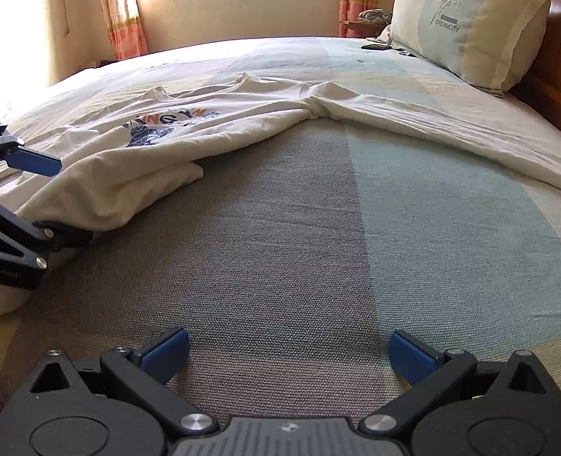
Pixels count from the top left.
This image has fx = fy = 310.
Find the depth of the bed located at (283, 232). around 8.2 inches
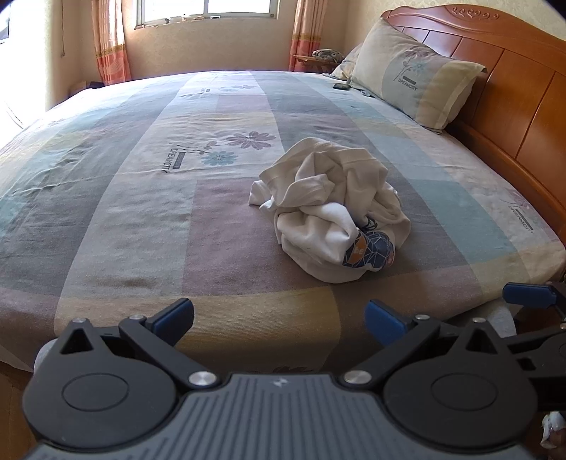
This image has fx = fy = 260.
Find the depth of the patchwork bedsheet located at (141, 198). around 15.2 inches
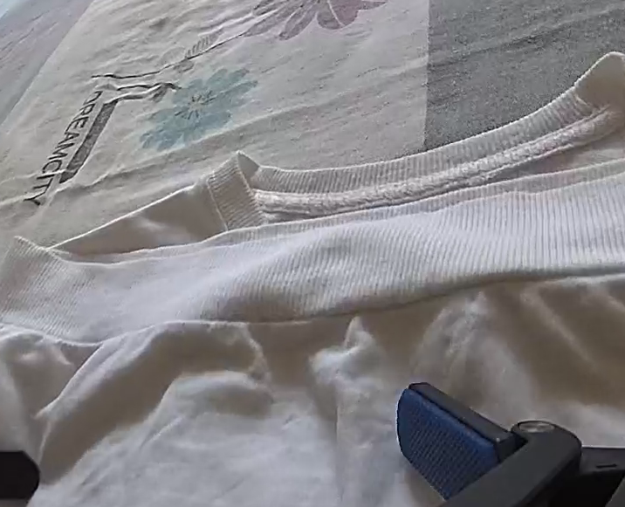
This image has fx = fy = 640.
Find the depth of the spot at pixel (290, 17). around 14.4 inches
